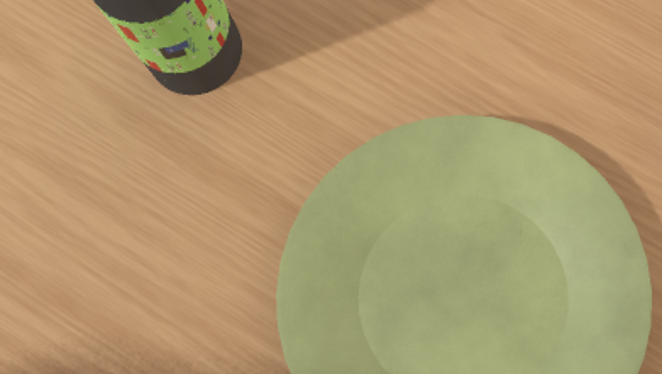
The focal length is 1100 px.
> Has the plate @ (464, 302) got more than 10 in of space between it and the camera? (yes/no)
Yes
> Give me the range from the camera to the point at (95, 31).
~27.9 in
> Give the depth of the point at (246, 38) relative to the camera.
~27.4 in
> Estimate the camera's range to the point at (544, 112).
~25.9 in
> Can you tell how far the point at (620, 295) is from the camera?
~24.1 in
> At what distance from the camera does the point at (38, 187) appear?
~27.0 in
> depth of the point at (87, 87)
~27.5 in
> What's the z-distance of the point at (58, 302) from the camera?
~26.3 in
